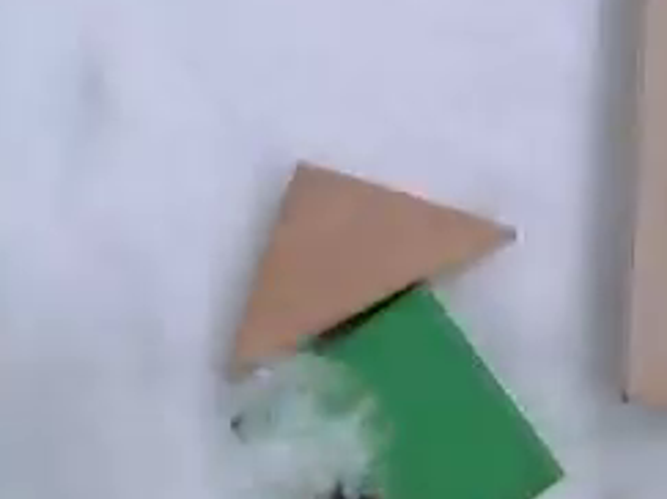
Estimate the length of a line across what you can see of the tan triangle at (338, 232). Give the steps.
Actual size: about 2.3 cm
Opposite edges: (305, 162), (374, 305)
Size in the image = sqrt((374 - 305)^2 + (305 - 162)^2) = 159 px
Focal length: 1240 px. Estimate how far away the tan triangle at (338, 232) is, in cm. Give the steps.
Distance = focal length * actual size / size in the image = 1240 * 2.3 / 159 = 17.9 cm
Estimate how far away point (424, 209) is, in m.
0.179
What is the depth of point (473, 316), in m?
0.184
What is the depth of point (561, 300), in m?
0.184
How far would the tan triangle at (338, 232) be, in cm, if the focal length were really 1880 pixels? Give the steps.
Distance = focal length * actual size / size in the image = 1880 * 2.3 / 159 = 27.2 cm
